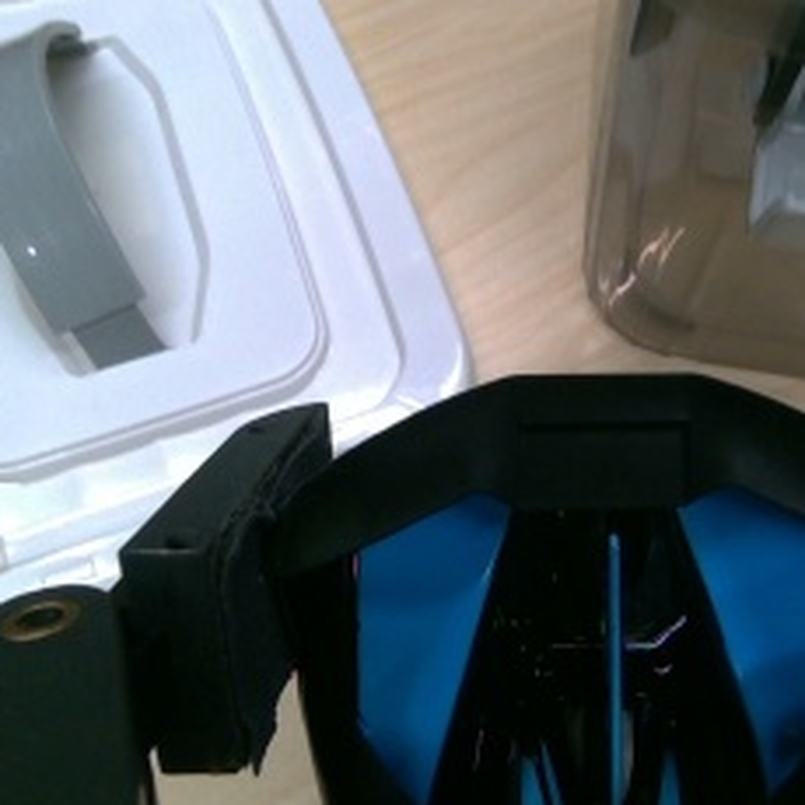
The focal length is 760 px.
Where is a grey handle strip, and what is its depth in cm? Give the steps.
Position in the image: (61, 243)
Edge pixels: (9, 45), (91, 363)
Span in pixels = √((91 - 9)² + (363 - 45)²) = 328 px
Actual span ≈ 8.8 cm
Depth = focal length × actual span / span in pixels = 760 × 8.8 / 328 = 20.4 cm
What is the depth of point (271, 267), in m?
0.221
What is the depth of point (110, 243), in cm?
19.0
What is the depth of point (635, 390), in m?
0.073
